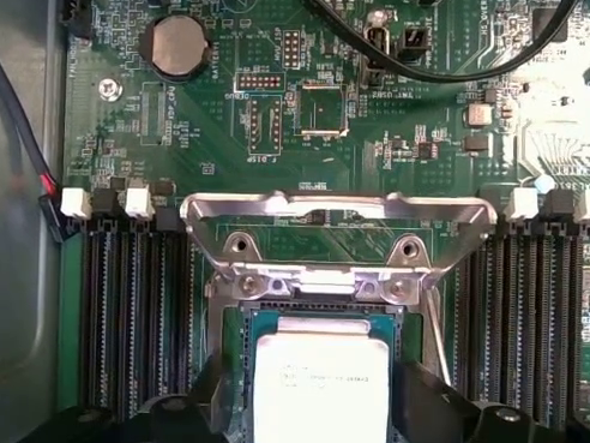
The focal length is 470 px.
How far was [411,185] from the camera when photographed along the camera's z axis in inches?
6.19

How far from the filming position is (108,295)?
0.512 feet

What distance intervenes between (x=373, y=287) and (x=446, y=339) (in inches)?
1.15

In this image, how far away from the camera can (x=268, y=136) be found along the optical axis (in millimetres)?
160

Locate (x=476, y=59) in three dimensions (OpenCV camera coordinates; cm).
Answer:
(6.0, -5.3, 15.8)

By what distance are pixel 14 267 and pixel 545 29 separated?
180 millimetres

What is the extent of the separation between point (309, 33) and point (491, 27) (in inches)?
2.34

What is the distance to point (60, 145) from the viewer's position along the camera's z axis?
16.1cm

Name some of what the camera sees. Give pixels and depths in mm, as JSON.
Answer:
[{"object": "dark metal-framed socket", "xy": [232, 305], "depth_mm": 153}, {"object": "green motherboard", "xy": [206, 112], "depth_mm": 161}, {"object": "pale silver-grey metal lid", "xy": [319, 388], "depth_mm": 147}]

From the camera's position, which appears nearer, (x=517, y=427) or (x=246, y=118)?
(x=517, y=427)

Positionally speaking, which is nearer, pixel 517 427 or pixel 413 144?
pixel 517 427

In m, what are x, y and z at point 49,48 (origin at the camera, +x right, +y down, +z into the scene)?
(-0.083, -0.058, 0.157)

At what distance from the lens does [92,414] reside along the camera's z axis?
3.89 inches

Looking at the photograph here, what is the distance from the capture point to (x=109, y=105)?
16.2 cm

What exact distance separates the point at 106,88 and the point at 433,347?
14.0 cm

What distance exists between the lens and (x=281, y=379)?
148 mm

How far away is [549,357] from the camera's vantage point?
149 millimetres
